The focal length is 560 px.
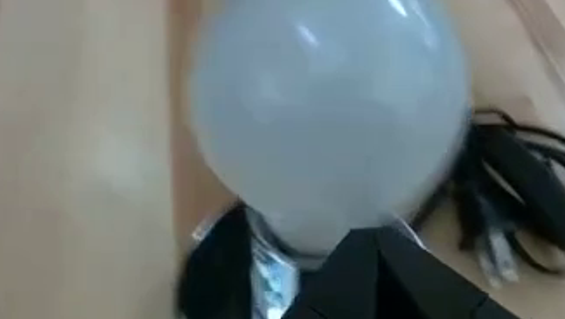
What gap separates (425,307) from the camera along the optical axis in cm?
7.3

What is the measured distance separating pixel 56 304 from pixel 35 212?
0.044 metres

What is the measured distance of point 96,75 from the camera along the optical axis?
29.5 centimetres

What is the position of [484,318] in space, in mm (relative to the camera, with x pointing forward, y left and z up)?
(69, -25, -20)

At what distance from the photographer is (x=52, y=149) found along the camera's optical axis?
267mm

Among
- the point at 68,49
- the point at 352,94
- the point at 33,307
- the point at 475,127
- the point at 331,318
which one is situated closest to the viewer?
the point at 331,318

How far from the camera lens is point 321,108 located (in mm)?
109

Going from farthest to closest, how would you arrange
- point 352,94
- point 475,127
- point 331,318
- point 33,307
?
point 475,127 > point 33,307 > point 352,94 > point 331,318

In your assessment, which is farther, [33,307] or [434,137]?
[33,307]

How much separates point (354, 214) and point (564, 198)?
0.149 meters

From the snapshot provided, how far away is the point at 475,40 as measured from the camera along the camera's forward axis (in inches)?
12.30

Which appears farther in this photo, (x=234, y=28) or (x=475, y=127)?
(x=475, y=127)

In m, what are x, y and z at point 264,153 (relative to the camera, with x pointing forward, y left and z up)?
(0.114, 0.003, 0.001)

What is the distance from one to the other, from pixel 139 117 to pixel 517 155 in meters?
0.175

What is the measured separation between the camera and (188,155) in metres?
0.266

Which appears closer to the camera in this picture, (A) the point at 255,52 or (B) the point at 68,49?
(A) the point at 255,52

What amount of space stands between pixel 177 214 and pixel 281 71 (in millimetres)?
150

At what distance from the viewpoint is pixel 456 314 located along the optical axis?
0.070 meters

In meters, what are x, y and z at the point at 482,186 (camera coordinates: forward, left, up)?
(0.240, -0.087, -0.012)

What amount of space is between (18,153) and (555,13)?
0.988 ft

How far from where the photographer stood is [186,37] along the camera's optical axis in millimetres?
312

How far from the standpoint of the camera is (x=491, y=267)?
0.755ft
